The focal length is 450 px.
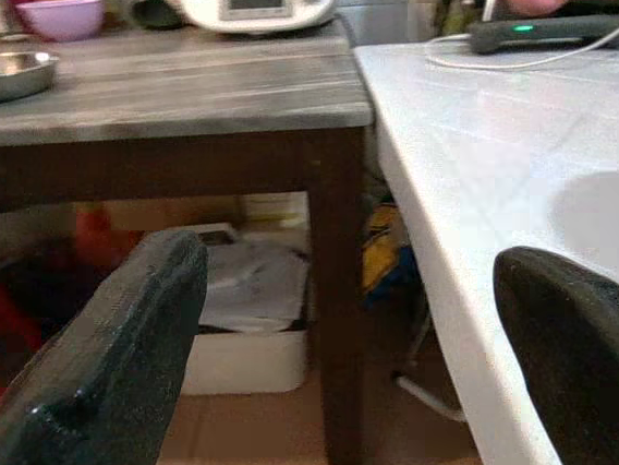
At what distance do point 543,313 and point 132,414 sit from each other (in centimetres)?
7.2

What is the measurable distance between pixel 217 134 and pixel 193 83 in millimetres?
135

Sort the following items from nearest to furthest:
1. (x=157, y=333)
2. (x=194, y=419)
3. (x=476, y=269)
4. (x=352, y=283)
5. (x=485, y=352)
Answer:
(x=157, y=333)
(x=485, y=352)
(x=476, y=269)
(x=352, y=283)
(x=194, y=419)

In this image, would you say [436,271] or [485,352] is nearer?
[485,352]

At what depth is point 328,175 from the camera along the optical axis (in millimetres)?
437

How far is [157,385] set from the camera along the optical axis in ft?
0.241

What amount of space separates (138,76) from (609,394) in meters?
0.595

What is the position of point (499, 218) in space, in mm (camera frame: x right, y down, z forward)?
(97, -7, 222)

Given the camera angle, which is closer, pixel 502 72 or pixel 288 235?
pixel 502 72

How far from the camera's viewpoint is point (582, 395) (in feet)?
0.229

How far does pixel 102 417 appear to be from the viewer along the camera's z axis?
5.9cm

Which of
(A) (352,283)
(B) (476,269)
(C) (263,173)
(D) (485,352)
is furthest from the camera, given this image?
(A) (352,283)

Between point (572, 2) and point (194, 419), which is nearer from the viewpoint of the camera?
point (572, 2)

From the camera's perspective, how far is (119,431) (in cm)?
6.3

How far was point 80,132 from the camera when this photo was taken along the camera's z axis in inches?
16.00

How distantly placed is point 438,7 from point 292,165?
2.097 ft

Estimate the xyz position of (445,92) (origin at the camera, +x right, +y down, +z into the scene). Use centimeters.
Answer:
(13.4, -13.8, 42.7)

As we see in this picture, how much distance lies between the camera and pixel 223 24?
2.334 feet

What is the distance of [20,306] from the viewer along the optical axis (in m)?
0.974

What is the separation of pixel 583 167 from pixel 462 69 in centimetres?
27.8

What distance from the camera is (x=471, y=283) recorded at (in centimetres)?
18.0

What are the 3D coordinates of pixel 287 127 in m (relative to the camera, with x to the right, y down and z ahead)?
(-0.020, -0.096, 0.402)

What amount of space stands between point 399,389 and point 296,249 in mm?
383
